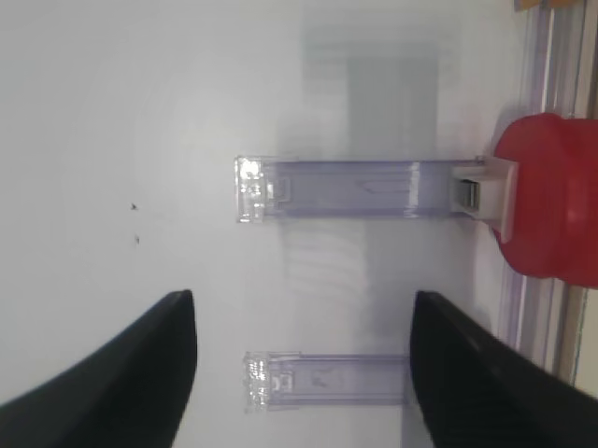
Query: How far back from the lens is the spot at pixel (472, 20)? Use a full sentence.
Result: The depth at the spot at pixel (472, 20) is 25.4 cm.
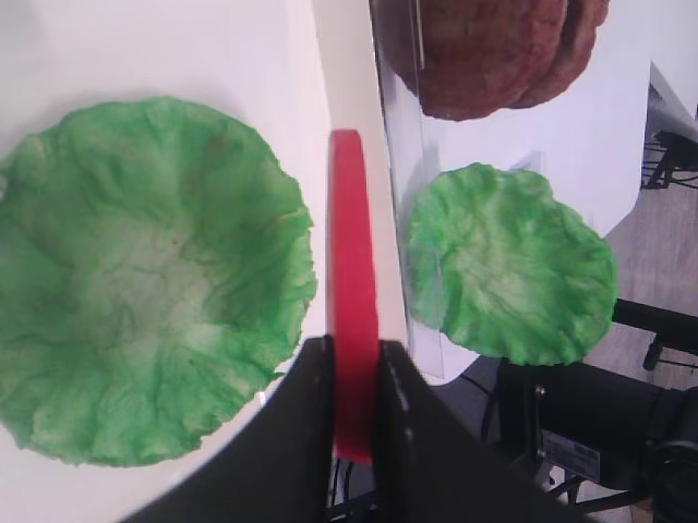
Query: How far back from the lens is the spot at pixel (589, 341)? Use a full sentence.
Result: The depth at the spot at pixel (589, 341) is 28.4 cm.
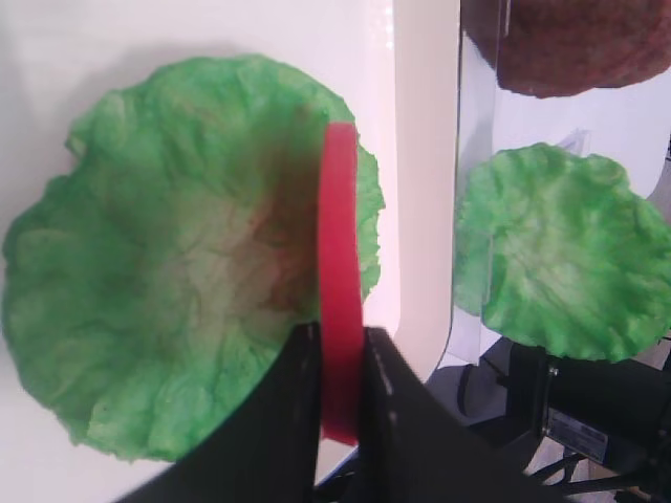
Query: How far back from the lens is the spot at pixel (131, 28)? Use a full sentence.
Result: The depth at the spot at pixel (131, 28) is 13.0 cm.
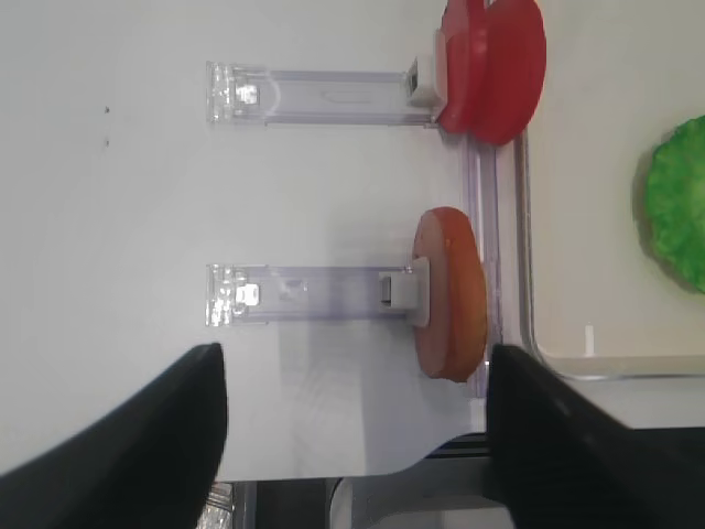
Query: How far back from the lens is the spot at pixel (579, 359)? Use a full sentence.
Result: The depth at the spot at pixel (579, 359) is 35.6 cm.
